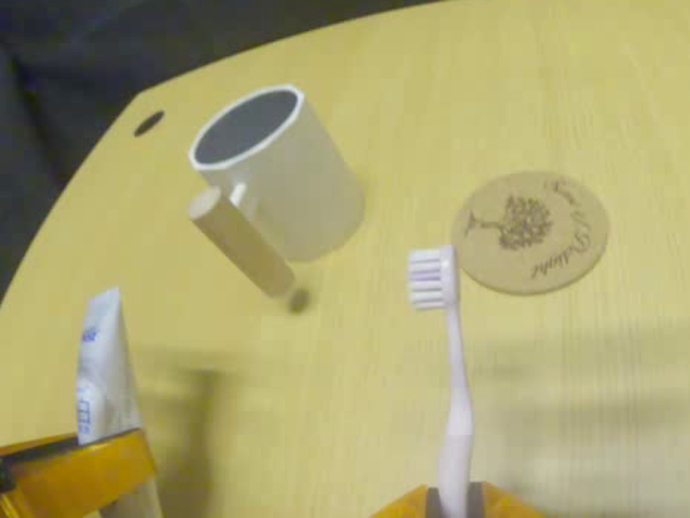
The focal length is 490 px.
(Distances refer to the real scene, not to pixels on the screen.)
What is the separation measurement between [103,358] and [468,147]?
0.277m

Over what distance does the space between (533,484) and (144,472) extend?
0.171 m

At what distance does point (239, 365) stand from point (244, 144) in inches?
6.31

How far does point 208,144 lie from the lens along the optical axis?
29.1cm

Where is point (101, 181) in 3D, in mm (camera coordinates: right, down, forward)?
(-343, -124, 597)

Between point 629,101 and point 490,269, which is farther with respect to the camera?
point 629,101

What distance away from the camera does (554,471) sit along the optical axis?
17.2 centimetres

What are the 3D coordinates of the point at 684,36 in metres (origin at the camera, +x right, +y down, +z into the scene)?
(0.301, -0.254, 0.322)

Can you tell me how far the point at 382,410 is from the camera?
22.7 cm

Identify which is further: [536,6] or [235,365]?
[536,6]

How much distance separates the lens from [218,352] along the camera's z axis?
29.8cm

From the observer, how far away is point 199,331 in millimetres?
319

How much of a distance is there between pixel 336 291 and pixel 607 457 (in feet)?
0.605

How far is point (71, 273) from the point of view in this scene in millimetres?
469

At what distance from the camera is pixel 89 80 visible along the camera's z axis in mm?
813

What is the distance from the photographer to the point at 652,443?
159mm

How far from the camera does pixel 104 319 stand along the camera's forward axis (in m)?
0.202

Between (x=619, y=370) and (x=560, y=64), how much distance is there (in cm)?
31.4

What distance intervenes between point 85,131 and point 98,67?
230mm

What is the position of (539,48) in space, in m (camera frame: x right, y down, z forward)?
(0.170, -0.232, 0.386)

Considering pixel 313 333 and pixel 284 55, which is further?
pixel 284 55

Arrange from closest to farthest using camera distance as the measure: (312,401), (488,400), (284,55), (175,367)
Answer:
(488,400) → (312,401) → (175,367) → (284,55)

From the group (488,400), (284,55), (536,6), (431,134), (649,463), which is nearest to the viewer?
(649,463)
